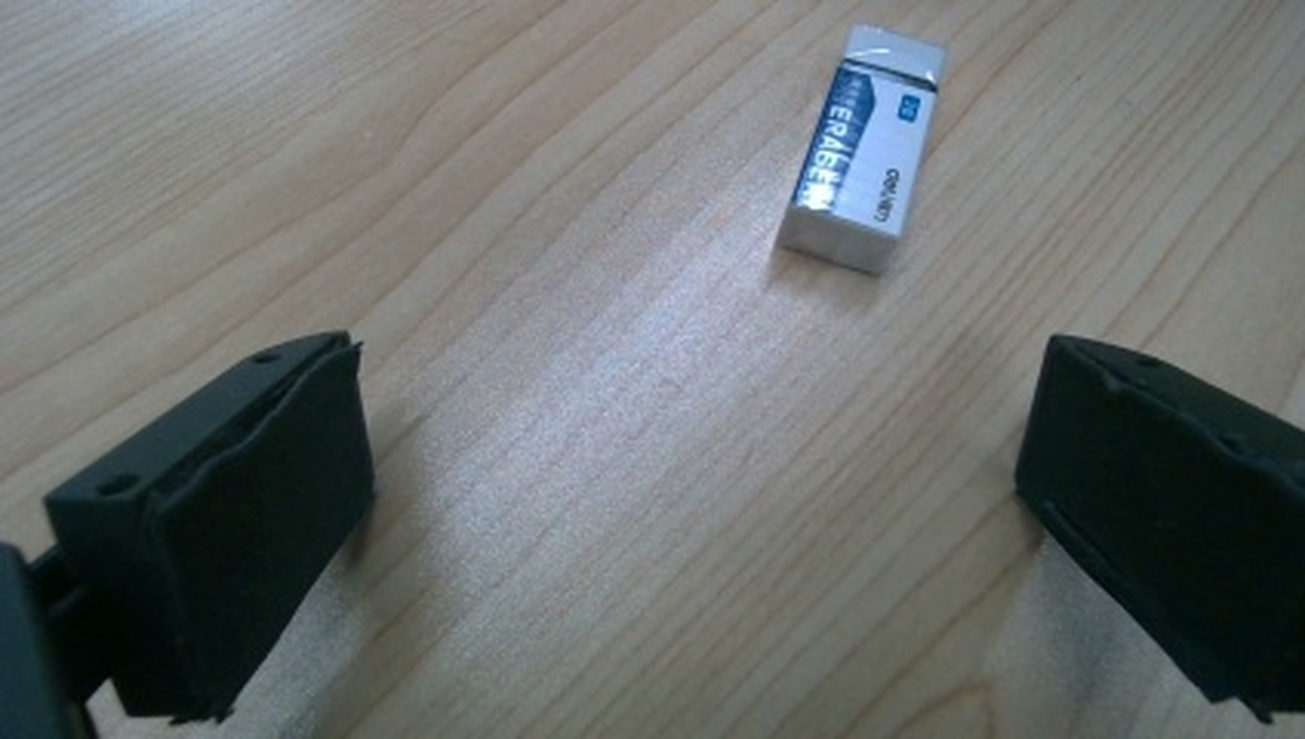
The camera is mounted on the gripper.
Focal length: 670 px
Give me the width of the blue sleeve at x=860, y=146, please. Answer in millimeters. 17
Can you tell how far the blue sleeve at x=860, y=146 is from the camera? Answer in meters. 0.106
